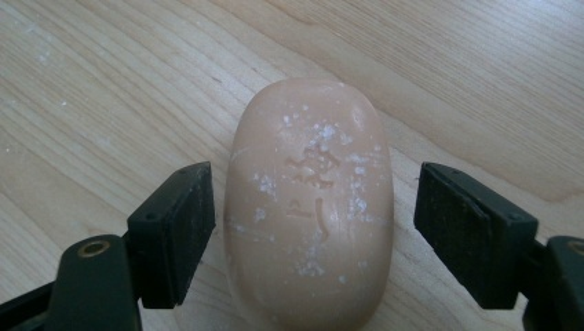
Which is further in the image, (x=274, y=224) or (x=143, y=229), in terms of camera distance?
(x=274, y=224)

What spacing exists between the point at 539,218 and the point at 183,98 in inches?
6.09

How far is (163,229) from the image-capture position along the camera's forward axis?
0.06 metres

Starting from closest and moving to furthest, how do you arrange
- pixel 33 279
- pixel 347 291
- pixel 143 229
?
1. pixel 143 229
2. pixel 347 291
3. pixel 33 279

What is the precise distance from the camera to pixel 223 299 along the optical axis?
4.43 inches

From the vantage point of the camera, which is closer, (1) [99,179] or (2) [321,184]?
(2) [321,184]

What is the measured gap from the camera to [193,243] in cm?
7.8

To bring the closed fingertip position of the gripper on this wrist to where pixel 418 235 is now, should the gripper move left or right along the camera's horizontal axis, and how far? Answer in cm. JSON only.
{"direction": "right", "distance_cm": 4.1}

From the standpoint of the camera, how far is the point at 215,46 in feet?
0.45

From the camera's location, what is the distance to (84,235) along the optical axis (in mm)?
119

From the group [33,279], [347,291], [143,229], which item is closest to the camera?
[143,229]

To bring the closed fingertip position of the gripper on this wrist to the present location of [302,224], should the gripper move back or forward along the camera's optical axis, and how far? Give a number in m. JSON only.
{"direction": "back", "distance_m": 0.021}

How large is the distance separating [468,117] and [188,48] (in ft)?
0.42

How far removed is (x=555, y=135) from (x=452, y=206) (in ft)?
0.29

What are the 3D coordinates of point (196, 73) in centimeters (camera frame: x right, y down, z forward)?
(-4.3, -4.1, 13.4)

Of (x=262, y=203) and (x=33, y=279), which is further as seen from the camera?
(x=33, y=279)

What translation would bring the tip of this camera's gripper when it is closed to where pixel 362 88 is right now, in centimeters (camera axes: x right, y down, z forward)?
(2.3, -4.0, 1.9)

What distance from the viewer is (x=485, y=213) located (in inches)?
2.68

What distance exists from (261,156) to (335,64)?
0.06 m

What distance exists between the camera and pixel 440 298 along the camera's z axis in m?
0.11

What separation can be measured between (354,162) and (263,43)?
7.6cm

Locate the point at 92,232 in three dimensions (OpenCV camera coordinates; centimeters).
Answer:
(-7.9, 2.7, 11.9)

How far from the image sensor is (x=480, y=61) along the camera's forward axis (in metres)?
0.13

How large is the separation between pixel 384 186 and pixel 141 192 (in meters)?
0.10

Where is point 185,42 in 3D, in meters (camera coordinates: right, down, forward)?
(-0.049, -0.057, 0.138)

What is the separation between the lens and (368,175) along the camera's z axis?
9.6cm

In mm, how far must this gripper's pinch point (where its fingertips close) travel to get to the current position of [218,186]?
40
